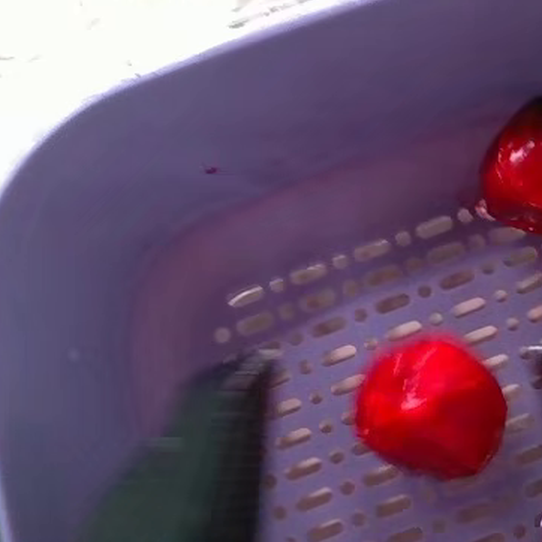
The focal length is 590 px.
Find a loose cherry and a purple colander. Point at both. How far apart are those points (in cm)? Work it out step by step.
Loose cherry: pixel (431, 405), depth: about 11.2 cm
Purple colander: pixel (99, 258), depth: about 12.5 cm
Difference across the image: about 7.5 cm
Depth difference = 12.5 - 11.2 = 1.3 cm
Distance = sqrt(difference across the image^2 + depth difference^2) = sqrt(7.5^2 + 1.3^2) = 7.6 cm
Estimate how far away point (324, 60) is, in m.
0.10
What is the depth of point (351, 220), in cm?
15.2
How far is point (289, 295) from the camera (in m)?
0.15
